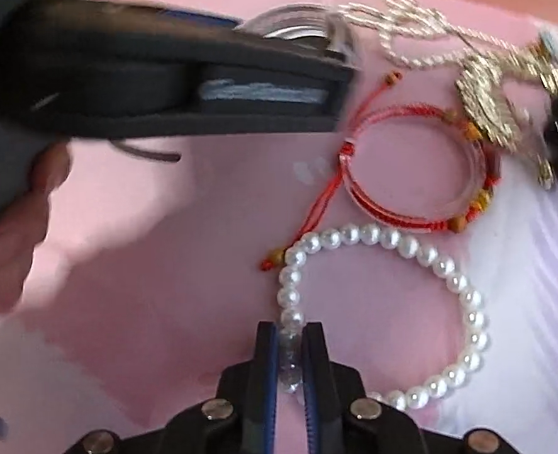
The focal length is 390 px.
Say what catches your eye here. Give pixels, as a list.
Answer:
- white pearl bracelet [443, 289]

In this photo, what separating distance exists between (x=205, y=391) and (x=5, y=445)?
11.5cm

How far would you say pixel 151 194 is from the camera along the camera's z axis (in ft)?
0.536

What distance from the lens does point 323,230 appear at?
14.1 cm

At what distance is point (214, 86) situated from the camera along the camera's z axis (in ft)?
0.218

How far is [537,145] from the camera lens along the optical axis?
14.1 centimetres

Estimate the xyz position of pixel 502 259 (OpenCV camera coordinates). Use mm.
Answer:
(83, 12, 125)

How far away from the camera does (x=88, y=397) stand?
0.431ft

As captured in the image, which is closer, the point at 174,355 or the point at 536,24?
the point at 174,355

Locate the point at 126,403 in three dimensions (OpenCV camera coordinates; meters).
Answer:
(-0.059, 0.067, 0.128)

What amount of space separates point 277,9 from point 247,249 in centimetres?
14.8

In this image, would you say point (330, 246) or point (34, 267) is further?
point (34, 267)

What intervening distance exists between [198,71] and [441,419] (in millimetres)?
122

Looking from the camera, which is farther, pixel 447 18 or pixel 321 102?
pixel 447 18

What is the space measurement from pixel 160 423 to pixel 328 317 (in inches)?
2.88

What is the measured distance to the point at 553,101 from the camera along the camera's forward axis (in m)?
0.130

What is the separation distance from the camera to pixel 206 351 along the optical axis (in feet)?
0.433

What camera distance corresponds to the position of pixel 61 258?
16.0cm
